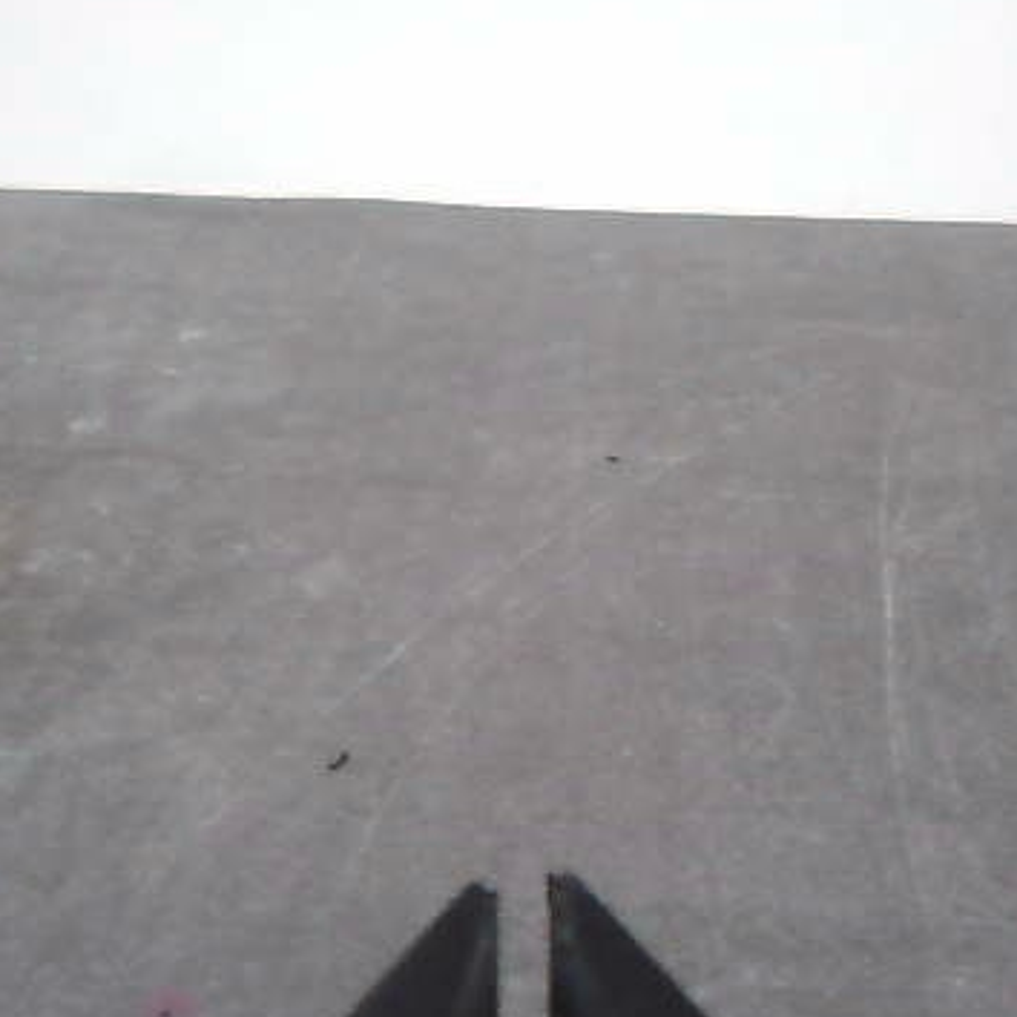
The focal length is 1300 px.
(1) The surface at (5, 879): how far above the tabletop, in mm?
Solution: 0 millimeters
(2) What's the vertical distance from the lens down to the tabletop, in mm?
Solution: 206 millimeters
